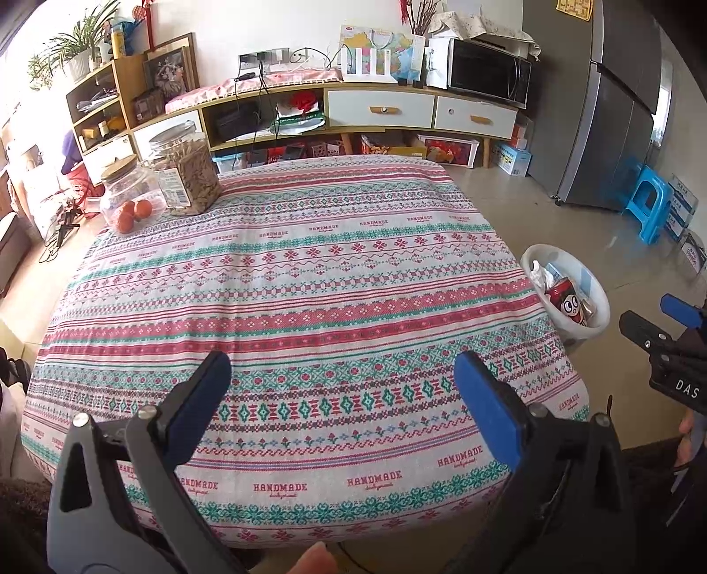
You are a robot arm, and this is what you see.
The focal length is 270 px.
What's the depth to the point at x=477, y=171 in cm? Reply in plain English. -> 123.6 centimeters.
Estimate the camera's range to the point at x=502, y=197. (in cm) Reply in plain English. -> Somewhere near 106.3 centimeters.
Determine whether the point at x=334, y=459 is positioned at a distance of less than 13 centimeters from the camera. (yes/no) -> No
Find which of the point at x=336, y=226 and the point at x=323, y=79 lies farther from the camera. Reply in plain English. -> It's the point at x=323, y=79.
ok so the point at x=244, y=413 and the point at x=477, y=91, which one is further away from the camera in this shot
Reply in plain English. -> Probably the point at x=477, y=91.
